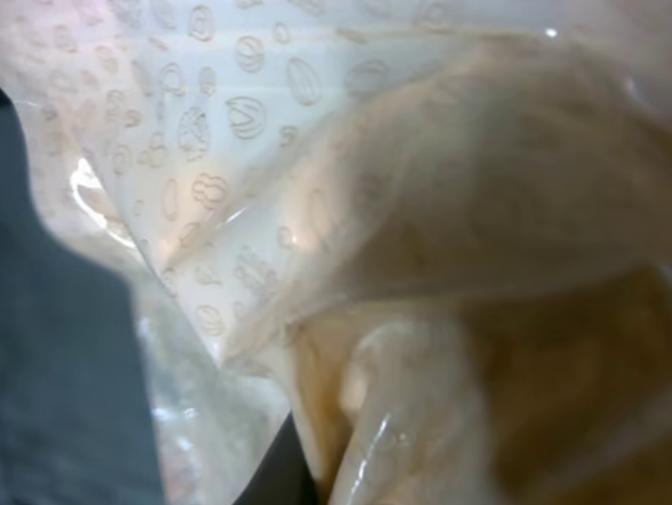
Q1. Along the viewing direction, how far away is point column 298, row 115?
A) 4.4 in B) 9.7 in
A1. A) 4.4 in

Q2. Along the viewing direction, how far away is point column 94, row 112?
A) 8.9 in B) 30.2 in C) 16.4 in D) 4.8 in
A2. D) 4.8 in

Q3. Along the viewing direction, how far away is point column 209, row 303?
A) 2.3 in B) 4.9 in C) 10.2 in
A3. B) 4.9 in

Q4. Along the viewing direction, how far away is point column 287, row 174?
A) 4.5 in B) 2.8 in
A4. A) 4.5 in

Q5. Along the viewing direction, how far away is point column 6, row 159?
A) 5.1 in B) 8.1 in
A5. A) 5.1 in

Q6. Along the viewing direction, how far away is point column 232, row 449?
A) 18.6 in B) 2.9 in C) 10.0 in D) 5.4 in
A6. D) 5.4 in

